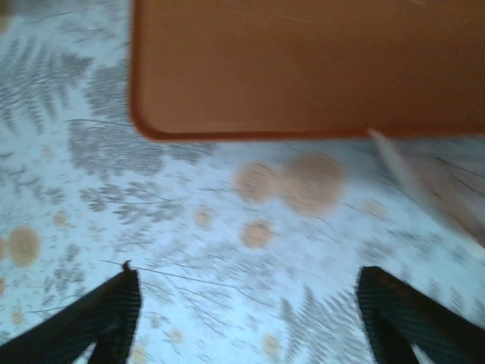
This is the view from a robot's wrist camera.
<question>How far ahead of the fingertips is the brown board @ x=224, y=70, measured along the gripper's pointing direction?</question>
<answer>about 17.1 cm</answer>
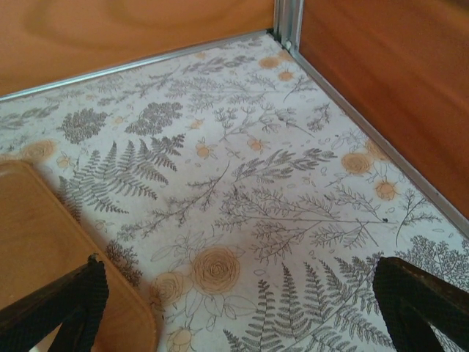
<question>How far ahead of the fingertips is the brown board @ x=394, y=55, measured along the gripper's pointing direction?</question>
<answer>about 26.4 cm</answer>
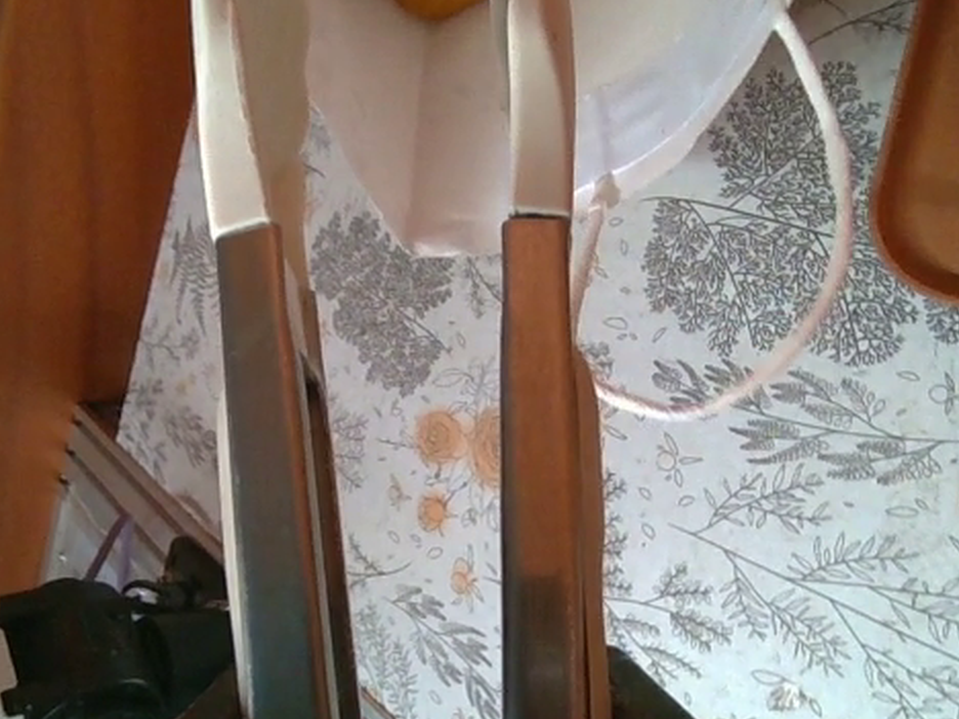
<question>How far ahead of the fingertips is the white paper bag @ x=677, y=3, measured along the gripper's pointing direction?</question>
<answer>about 21.5 cm</answer>
